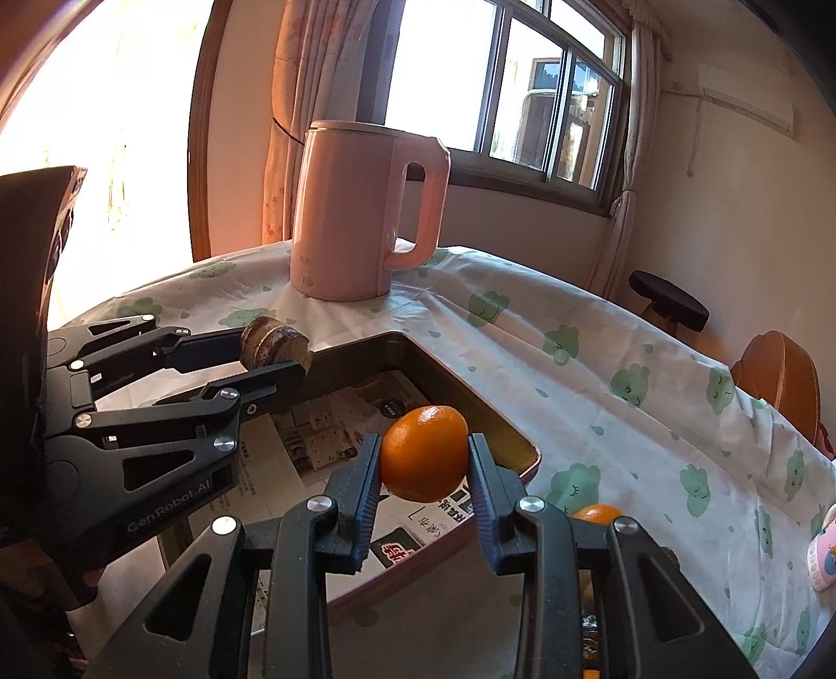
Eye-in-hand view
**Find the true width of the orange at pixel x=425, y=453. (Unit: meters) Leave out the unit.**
0.031

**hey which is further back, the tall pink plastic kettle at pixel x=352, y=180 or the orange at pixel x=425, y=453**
tall pink plastic kettle

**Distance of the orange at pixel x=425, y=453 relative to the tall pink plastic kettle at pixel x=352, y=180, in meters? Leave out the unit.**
0.308

